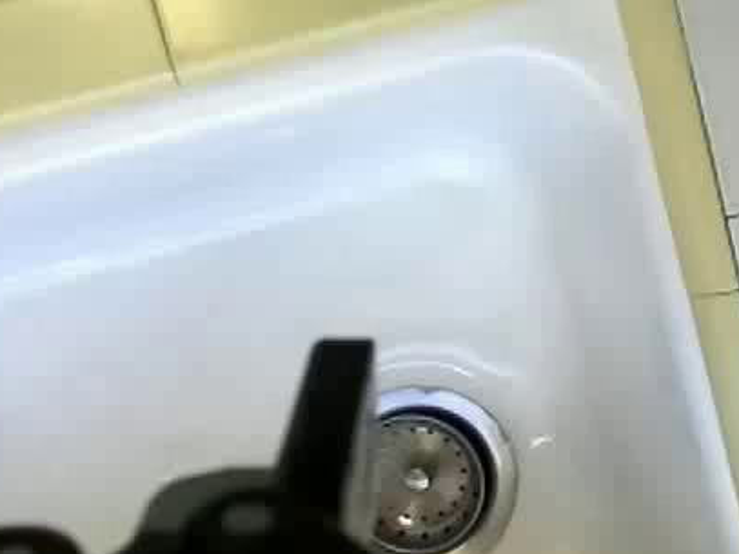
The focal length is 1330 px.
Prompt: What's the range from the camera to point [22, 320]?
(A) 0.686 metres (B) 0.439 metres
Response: A

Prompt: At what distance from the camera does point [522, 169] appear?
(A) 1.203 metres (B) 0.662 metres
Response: B

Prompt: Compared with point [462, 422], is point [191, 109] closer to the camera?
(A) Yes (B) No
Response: A

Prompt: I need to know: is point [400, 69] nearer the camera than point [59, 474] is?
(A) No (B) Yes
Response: B

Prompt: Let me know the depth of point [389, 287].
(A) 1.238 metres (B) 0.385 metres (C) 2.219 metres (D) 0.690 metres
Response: D

